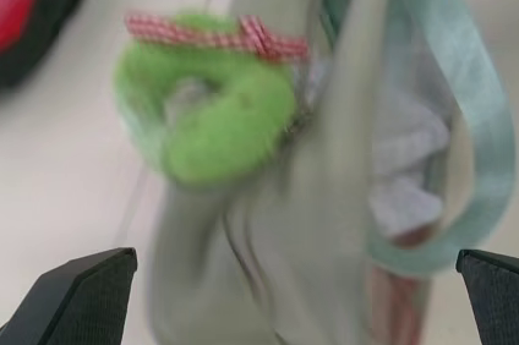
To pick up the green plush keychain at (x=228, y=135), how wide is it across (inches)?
2.3
